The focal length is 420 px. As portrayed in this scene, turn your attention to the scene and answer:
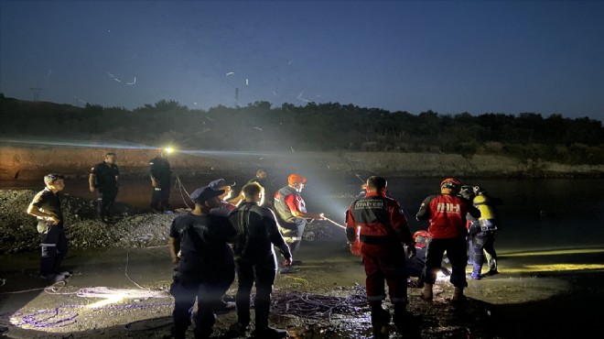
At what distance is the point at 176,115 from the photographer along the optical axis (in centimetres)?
4566

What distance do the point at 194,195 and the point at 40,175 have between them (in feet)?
82.4

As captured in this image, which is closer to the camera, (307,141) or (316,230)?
(316,230)

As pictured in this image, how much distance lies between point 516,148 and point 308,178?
25.6 metres

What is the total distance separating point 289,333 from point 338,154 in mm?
32278

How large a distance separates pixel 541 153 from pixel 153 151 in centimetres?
3847

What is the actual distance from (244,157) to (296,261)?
25261 millimetres

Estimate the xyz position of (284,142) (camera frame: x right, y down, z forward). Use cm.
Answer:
(-179, -271, 4191)

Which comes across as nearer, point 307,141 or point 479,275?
point 479,275

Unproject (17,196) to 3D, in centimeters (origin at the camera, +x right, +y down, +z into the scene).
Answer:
(-759, 72, 1116)

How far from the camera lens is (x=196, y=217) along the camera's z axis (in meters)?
4.74

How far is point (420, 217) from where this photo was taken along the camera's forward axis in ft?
21.4

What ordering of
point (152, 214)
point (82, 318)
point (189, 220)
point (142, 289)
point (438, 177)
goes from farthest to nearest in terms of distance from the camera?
point (438, 177)
point (152, 214)
point (142, 289)
point (82, 318)
point (189, 220)

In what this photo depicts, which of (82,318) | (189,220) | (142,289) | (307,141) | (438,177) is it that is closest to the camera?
(189,220)

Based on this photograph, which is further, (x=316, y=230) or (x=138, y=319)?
(x=316, y=230)

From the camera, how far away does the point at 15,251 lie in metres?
9.09

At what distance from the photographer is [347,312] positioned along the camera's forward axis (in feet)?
19.6

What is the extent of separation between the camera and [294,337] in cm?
518

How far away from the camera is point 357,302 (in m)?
6.38

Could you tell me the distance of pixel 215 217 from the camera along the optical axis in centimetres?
477

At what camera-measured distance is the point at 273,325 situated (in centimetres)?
548

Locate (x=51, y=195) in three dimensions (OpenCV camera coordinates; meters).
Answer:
(-4.33, 0.45, 7.21)

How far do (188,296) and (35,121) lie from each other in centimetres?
4378
